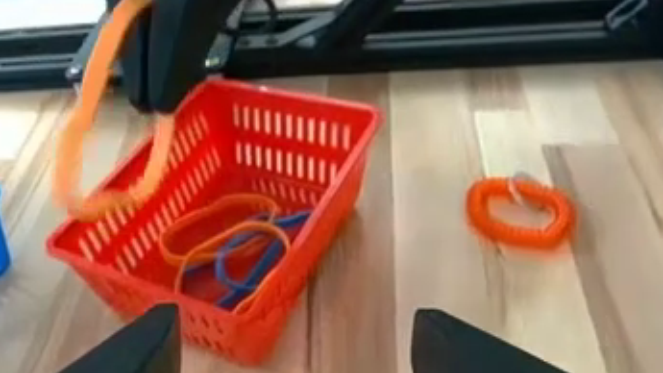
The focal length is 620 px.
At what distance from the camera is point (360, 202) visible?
1.205 feet

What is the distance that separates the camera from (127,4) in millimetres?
170

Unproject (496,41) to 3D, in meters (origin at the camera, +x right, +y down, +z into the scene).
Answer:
(0.111, -0.099, 0.457)

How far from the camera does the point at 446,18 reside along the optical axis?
499 millimetres

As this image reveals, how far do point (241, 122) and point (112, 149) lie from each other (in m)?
0.110

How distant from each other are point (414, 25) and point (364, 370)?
0.305 m

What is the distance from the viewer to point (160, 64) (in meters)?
0.172

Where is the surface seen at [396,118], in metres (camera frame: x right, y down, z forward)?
(0.041, -0.045, 0.430)

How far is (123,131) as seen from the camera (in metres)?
0.438

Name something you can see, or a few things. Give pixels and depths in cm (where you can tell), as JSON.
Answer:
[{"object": "orange-tan band", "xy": [91, 100]}, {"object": "red basket", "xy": [298, 129], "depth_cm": 36.0}]

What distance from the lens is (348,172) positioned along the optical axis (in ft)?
1.001

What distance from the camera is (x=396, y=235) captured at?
347mm

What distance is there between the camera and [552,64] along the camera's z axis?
1.528 feet

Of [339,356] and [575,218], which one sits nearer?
[339,356]

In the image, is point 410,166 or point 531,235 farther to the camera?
point 410,166

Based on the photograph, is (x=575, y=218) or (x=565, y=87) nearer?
(x=575, y=218)

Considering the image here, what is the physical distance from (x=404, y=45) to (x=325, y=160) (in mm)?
145

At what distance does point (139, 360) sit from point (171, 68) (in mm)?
112
